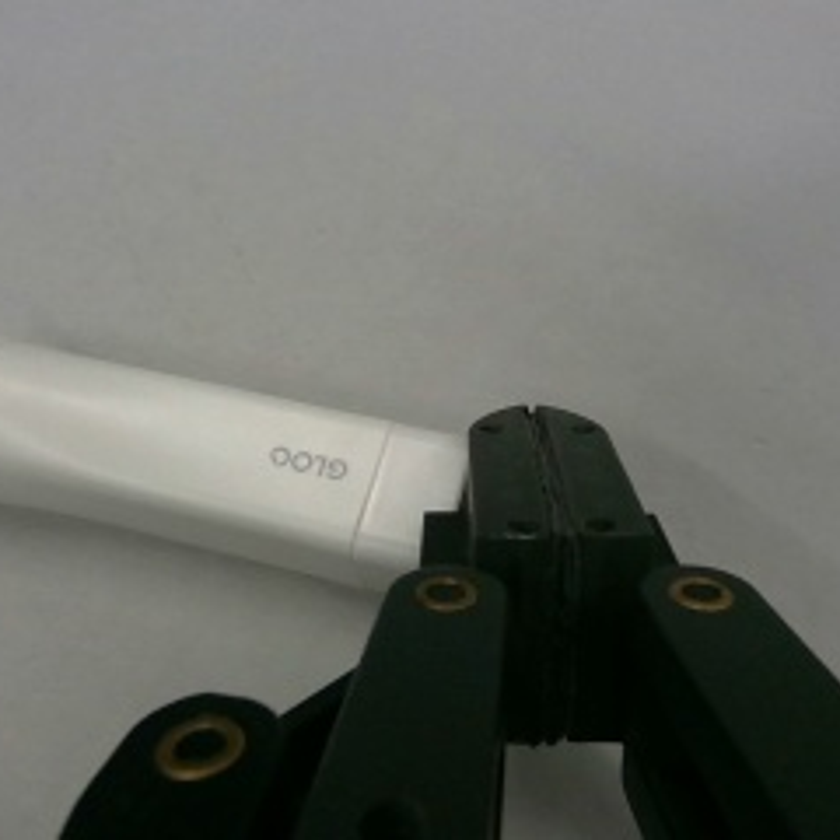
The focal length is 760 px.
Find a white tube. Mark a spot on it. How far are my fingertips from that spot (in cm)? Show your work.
Where the fingertips would meet: at (524, 463), depth ≈ 11.2 cm
White tube: at (281, 481), depth ≈ 10.1 cm
Forward = object depth − fingertip depth = 10.1 − 11.2 = -1.1 cm
Right of the fingertips ≈ -3.3 cm
Down from the fingertips ≈ 0.2 cm
Straight-line distance = √(forward² + right² + down²) = √((-1.1)² + (-3.3)² + 0.2²) = 3.5 cm
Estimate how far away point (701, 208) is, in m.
0.14
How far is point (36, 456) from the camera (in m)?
0.10
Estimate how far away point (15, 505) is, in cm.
11.0
